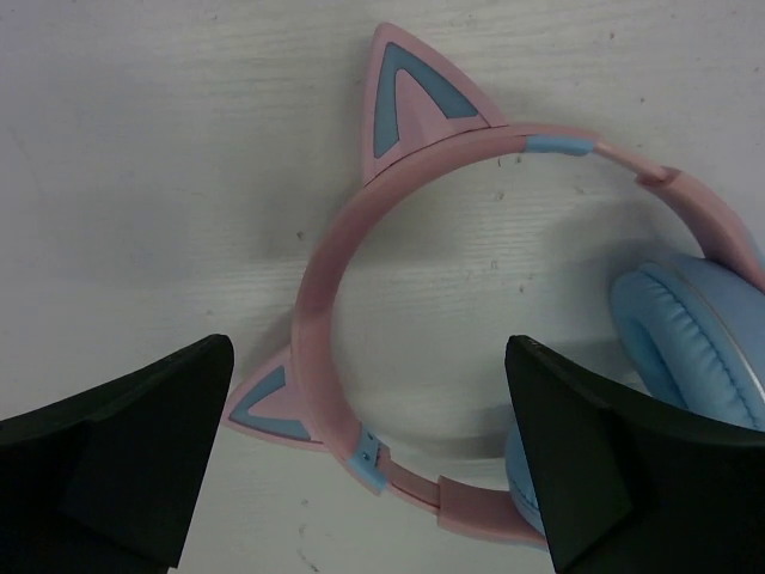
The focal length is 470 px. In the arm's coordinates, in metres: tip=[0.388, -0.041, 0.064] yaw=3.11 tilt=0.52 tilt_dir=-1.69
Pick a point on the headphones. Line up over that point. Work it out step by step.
Headphones: pixel (689, 313)
Going straight down, the gripper lands at: (365, 275)
Offset right in the picture: about 0.117 m
Offset up in the picture: about 0.002 m
Picture right, in the arm's axes = (cos(yaw), sin(yaw)) = (cos(3.11), sin(3.11)) = (-1.000, 0.032)
Picture up, in the arm's axes = (-sin(yaw), cos(yaw)) = (-0.032, -1.000)
Move = offset right * picture right + offset up * picture up = 0.117 * (-1.000, 0.032) + 0.002 * (-0.032, -1.000) = (-0.117, 0.002) m
New position = tip + move = (0.388, -0.041) + (-0.117, 0.002) = (0.271, -0.039) m
Length of the move = sqrt((-0.117)^2 + 0.002^2) = 0.117 m
Lined up already (within 0.02 m)? 0.117 >= 0.02, so no
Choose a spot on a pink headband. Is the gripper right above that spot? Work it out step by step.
Pink headband: pixel (447, 128)
Going straight down, the gripper lands at: (365, 275)
Offset right in the picture: about 0.030 m
Offset up in the picture: about 0.064 m
Picture right, in the arm's axes = (cos(yaw), sin(yaw)) = (cos(3.11), sin(3.11)) = (-1.000, 0.032)
Picture up, in the arm's axes = (-sin(yaw), cos(yaw)) = (-0.032, -1.000)
Move = offset right * picture right + offset up * picture up = 0.030 * (-1.000, 0.032) + 0.064 * (-0.032, -1.000) = (-0.032, -0.063) m
New position = tip + move = (0.388, -0.041) + (-0.032, -0.063) = (0.356, -0.104) m
Length of the move = sqrt((-0.032)^2 + (-0.063)^2) = 0.071 m
Lined up (within 0.02 m)? 0.071 >= 0.02, so no
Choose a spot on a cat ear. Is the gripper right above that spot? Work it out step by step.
Cat ear: pixel (421, 102)
Going straight down, the gripper lands at: (365, 275)
Offset right in the picture: about 0.021 m
Offset up in the picture: about 0.073 m
Picture right, in the arm's axes = (cos(yaw), sin(yaw)) = (cos(3.11), sin(3.11)) = (-1.000, 0.032)
Picture up, in the arm's axes = (-sin(yaw), cos(yaw)) = (-0.032, -1.000)
Move = offset right * picture right + offset up * picture up = 0.021 * (-1.000, 0.032) + 0.073 * (-0.032, -1.000) = (-0.023, -0.072) m
New position = tip + move = (0.388, -0.041) + (-0.023, -0.072) = (0.365, -0.113) m
Length of the move = sqrt((-0.023)^2 + (-0.072)^2) = 0.076 m
Lined up (within 0.02 m)? 0.076 >= 0.02, so no
